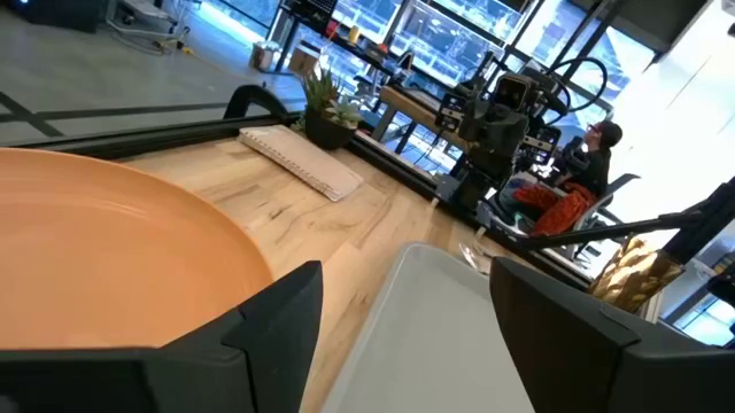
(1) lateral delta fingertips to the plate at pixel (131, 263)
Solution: 189 mm left
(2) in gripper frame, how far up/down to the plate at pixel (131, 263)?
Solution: 75 mm down
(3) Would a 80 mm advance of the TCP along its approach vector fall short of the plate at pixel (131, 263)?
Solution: Yep
